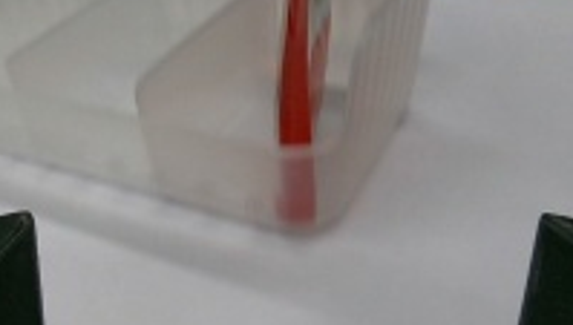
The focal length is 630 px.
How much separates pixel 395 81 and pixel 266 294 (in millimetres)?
114

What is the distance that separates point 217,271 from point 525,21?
27.3 cm

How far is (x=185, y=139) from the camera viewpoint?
251mm

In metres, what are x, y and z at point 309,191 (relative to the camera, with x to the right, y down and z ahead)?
(0.008, 0.012, 0.244)

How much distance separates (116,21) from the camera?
0.35 metres

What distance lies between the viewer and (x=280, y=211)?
0.25 m

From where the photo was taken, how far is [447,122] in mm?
332

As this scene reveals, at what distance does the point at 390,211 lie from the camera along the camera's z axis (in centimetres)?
27.8

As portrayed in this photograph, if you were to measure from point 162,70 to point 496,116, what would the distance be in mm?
173

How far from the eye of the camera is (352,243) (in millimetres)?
264

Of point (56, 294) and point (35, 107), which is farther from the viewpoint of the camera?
point (35, 107)

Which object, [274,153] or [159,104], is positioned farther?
[159,104]

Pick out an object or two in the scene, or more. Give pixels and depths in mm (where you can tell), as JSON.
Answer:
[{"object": "container", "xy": [93, 64], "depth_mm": 340}, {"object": "pouch", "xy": [303, 10]}]

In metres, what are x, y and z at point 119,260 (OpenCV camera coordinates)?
(-0.072, 0.042, 0.262)

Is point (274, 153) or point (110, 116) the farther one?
point (110, 116)

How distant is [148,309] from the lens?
240 mm

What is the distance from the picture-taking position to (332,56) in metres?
0.36

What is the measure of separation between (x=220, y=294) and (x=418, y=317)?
76 millimetres
